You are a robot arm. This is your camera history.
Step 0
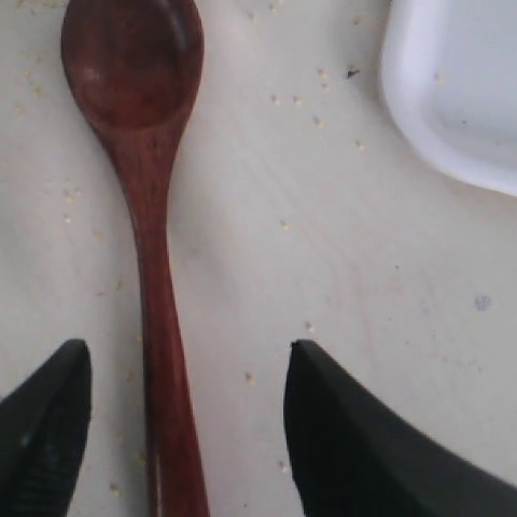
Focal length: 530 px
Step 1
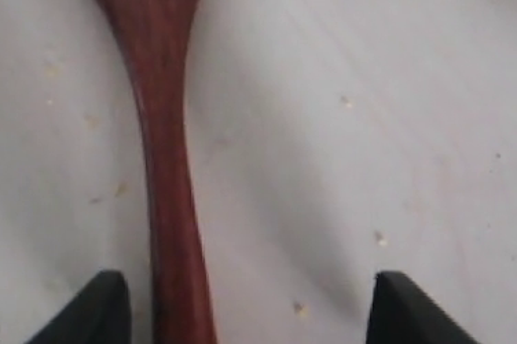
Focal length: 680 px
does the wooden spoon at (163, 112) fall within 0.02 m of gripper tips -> No.
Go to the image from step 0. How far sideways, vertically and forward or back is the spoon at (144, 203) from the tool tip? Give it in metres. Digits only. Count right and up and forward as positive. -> [-0.013, +0.029, +0.040]
